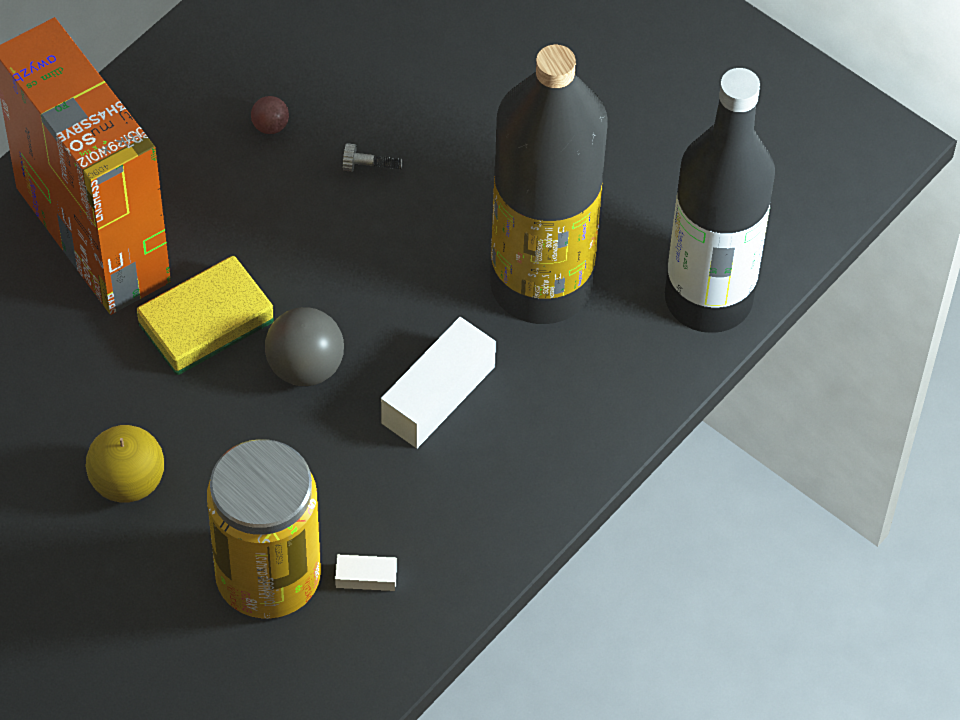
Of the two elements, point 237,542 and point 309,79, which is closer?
point 237,542

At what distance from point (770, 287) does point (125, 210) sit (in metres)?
0.555

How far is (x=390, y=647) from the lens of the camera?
2.550m

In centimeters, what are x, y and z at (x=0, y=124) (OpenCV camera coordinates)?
(-56.5, -27.7, 377.9)

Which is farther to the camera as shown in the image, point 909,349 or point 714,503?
point 714,503

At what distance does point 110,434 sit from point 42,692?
21.6cm

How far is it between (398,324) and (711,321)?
0.866ft

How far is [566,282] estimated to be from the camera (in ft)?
8.743

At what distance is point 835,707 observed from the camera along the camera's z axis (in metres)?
3.401

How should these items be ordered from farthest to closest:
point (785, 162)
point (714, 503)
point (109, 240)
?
point (714, 503)
point (785, 162)
point (109, 240)

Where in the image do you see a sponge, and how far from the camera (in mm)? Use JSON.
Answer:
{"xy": [205, 315], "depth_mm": 2680}

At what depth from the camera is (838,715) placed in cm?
339.6

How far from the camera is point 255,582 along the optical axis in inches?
98.57

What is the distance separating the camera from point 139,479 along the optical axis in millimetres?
2575

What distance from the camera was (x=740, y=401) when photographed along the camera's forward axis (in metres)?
3.493

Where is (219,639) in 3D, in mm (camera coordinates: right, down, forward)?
(-207, 222, 2551)

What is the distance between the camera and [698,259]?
2625 mm

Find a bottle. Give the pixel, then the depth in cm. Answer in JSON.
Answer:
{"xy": [721, 214], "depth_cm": 256.2}

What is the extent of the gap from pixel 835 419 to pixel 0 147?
105.9 cm
